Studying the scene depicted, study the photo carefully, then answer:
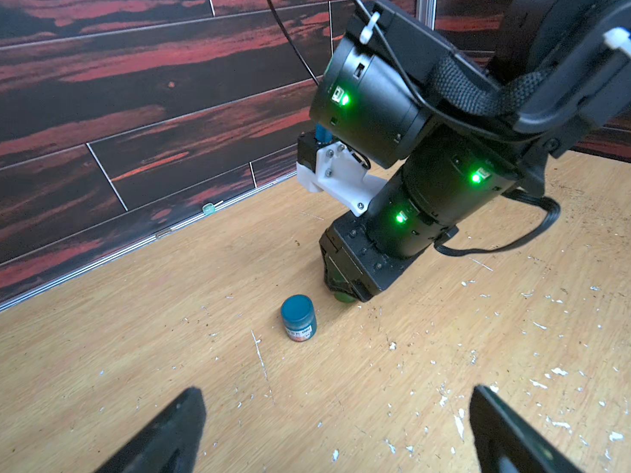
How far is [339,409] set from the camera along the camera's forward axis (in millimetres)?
246

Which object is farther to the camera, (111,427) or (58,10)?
(58,10)

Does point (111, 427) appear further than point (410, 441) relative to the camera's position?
Yes

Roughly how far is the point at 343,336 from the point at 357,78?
0.755 feet

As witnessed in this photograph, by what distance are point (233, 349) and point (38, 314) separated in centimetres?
27.7

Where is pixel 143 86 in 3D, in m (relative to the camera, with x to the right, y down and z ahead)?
(-0.237, -0.196, 0.415)

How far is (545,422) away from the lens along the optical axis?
0.215 m

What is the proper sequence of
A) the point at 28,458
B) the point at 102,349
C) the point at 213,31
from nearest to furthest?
the point at 28,458, the point at 102,349, the point at 213,31

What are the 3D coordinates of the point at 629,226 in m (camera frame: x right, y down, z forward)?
(0.418, -0.013, 0.360)

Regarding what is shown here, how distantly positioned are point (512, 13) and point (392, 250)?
0.148m

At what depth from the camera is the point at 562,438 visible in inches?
8.13

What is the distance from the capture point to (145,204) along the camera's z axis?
48.4 cm

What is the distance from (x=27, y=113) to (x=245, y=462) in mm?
435

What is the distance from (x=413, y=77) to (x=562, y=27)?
6.3 cm

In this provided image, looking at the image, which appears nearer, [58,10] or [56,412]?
[56,412]

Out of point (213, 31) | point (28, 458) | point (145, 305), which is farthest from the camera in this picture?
point (213, 31)

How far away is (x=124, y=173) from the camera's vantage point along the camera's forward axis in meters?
0.447

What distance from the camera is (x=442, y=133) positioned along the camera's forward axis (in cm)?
16.0

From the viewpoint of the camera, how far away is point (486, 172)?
0.487 ft

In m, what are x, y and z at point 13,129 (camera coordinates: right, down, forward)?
(-0.354, -0.118, 0.359)

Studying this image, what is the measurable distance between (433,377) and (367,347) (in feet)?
0.211

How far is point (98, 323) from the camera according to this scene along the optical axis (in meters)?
0.361

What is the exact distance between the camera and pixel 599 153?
527mm
